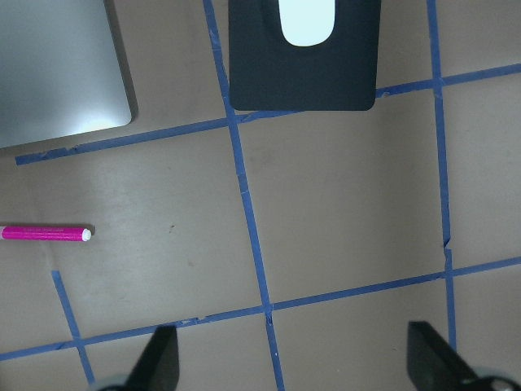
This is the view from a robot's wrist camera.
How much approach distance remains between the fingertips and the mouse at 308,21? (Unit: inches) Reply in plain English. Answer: Only counting the approach direction, the mouse at 308,21 is forward of the fingertip plane by 9.9 in.
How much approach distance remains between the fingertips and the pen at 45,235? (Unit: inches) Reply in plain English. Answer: Only counting the approach direction, the pen at 45,235 is forward of the fingertip plane by 11.1 in.
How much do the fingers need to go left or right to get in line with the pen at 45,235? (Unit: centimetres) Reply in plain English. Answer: The sideways correction needed to align the end effector with the pen at 45,235 is 26.7 cm to the left.
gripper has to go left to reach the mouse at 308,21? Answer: No.
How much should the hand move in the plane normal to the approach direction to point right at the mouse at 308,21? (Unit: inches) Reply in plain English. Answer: Aligning the claw with the mouse at 308,21 in the end effector's frame takes 1.4 in to the right and 8.5 in up.
